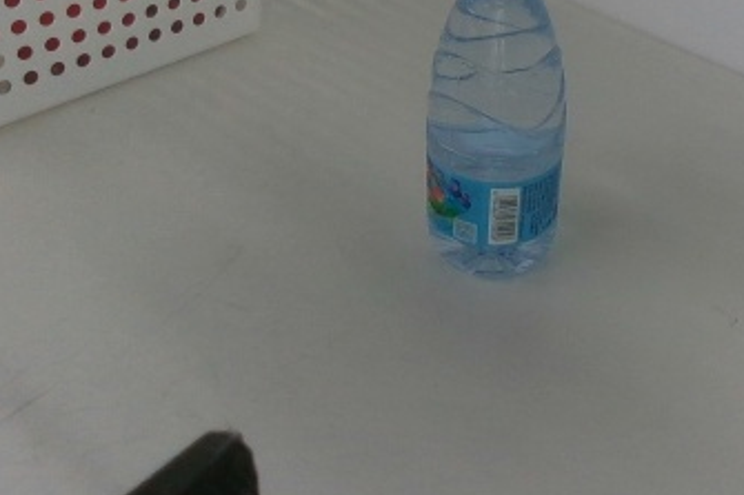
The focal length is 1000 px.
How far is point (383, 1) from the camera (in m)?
0.714
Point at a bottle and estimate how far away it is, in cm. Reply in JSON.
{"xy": [498, 74], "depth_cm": 41.9}
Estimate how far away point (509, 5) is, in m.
0.408
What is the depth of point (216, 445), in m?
0.112
